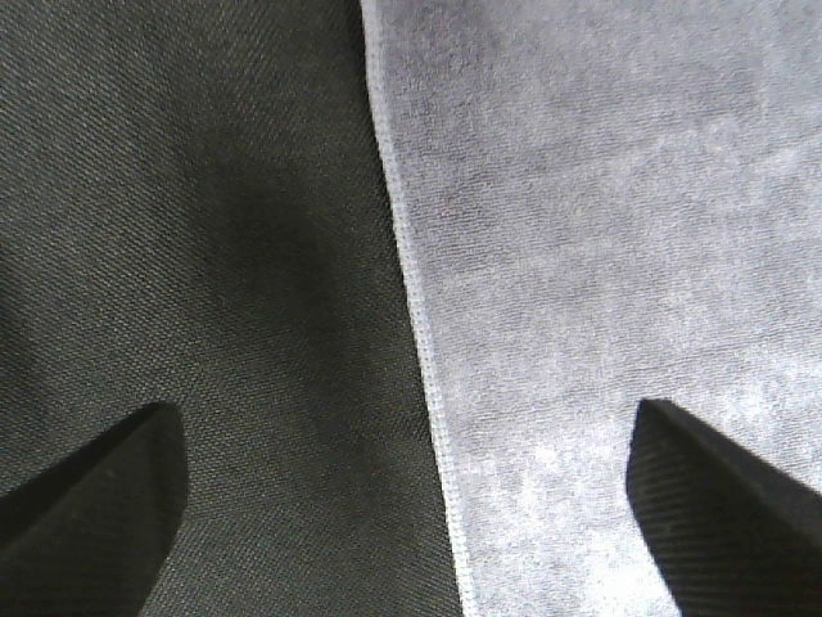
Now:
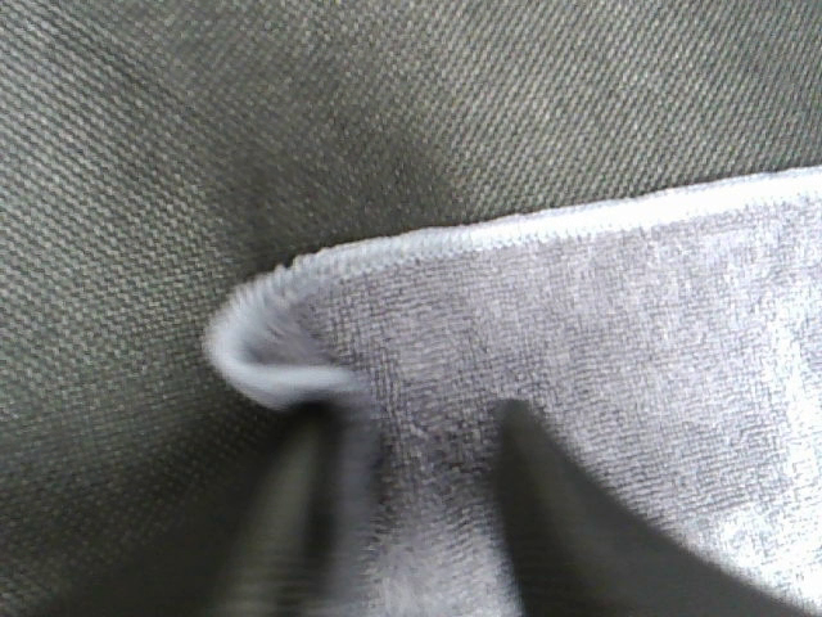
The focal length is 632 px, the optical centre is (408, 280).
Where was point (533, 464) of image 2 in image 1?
on the gripper
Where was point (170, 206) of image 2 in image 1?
out of view
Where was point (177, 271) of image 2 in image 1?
out of view
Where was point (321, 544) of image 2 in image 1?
on the gripper
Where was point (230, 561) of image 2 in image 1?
on the gripper
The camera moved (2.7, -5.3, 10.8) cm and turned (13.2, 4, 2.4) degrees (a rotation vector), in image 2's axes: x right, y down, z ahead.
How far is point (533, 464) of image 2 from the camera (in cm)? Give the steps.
Same point in image 1: it moves with the camera, so can't triangulate
Estimated depth ≈ 9.2 cm
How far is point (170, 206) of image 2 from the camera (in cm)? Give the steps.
Same point in image 1: out of view, so can't triangulate
Estimated depth ≈ 12.4 cm
